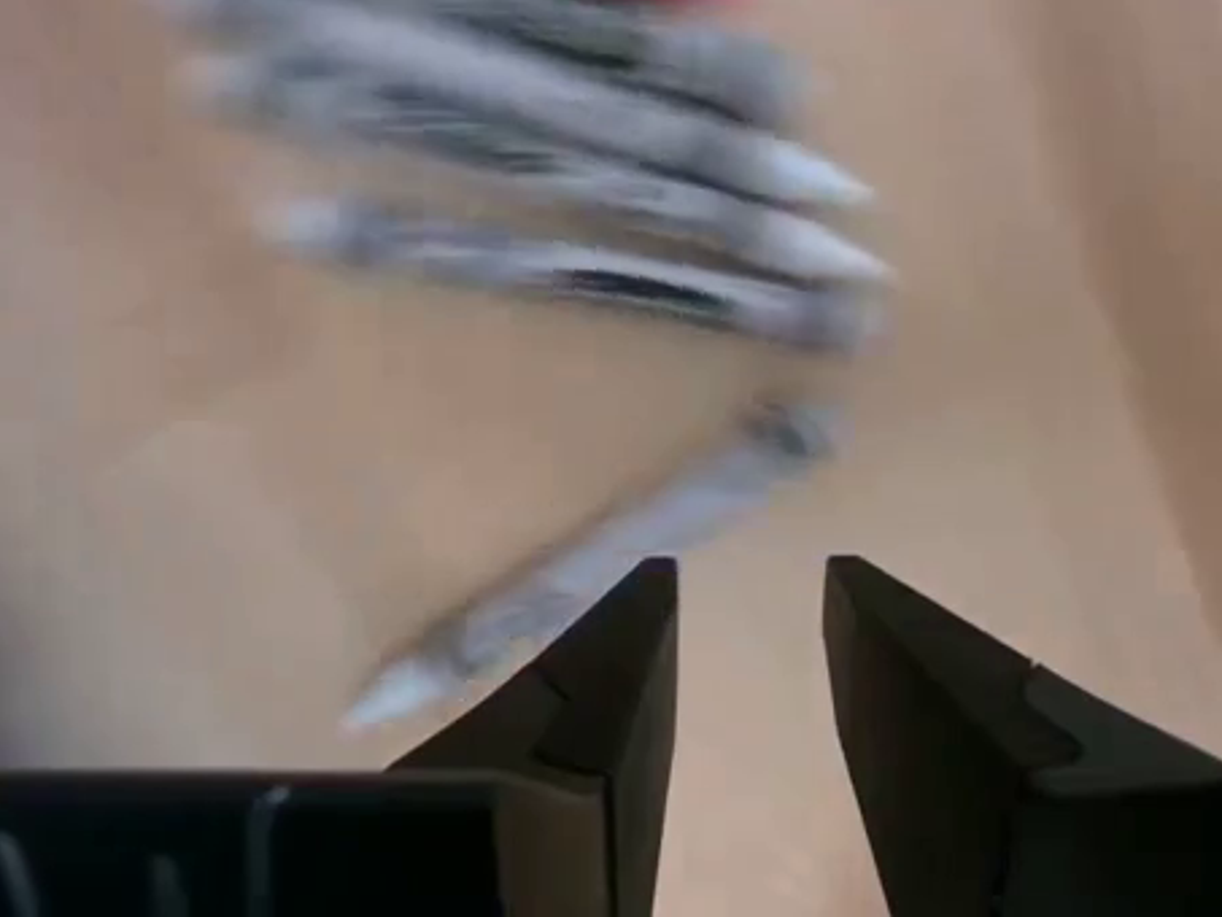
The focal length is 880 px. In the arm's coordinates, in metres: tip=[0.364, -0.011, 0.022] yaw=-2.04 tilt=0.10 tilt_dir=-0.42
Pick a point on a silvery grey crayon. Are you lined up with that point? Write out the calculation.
Silvery grey crayon: at (349, 230)
Spot straight below the gripper: (747, 501)
Error right in the picture ≈ -0.059 m
Error up in the picture ≈ 0.042 m
Picture right, in the arm's axes = (cos(yaw), sin(yaw)) = (cos(-2.04), sin(-2.04)) = (-0.452, -0.892)
Picture up, in the arm's axes = (-sin(yaw), cos(yaw)) = (0.892, -0.452)
Move = error right · picture right + error up · picture up = -0.059 · (-0.452, -0.892) + 0.042 · (0.892, -0.452) = (0.064, 0.034) m
Target = tip + move = (0.364, -0.011) + (0.064, 0.034) = (0.428, 0.023) m
Length of the move = √(0.064² + 0.034²) = 0.072 m
Lined up (within 0.02 m)? 0.072 ≥ 0.02, so no
